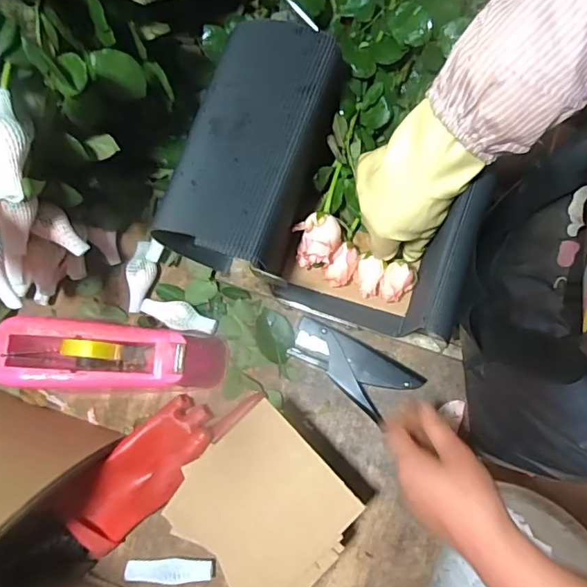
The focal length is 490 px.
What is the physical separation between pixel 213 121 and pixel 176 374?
23.6 centimetres

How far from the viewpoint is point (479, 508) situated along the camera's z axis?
37.4cm

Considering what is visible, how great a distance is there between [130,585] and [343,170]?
1.609ft

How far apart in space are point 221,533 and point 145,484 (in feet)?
0.413

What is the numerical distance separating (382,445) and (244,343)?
0.642 feet

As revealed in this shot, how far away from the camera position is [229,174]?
41.1 centimetres

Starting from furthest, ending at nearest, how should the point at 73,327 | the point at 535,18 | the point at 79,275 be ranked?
1. the point at 79,275
2. the point at 73,327
3. the point at 535,18

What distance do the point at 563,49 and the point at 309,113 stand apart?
20.1cm

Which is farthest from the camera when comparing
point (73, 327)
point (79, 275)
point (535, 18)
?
point (79, 275)

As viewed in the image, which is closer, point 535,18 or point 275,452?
point 535,18

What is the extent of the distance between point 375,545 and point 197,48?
61.1 centimetres

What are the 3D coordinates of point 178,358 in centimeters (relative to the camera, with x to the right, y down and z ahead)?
(-10.7, 6.2, 48.5)

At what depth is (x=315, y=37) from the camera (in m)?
0.432

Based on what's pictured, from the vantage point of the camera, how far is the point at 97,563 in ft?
1.796

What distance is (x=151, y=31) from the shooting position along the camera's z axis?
19.52 inches

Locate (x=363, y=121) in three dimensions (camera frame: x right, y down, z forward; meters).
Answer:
(0.079, -0.188, 0.529)

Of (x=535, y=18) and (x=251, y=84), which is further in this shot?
(x=251, y=84)

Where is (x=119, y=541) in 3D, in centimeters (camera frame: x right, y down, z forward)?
(-18.3, 26.6, 55.0)

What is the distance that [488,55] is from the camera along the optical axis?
33.2 centimetres

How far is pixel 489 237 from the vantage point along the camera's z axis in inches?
16.27

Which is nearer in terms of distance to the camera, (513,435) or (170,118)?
(513,435)

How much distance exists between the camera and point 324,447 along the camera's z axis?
551 mm

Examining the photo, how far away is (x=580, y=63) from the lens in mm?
318
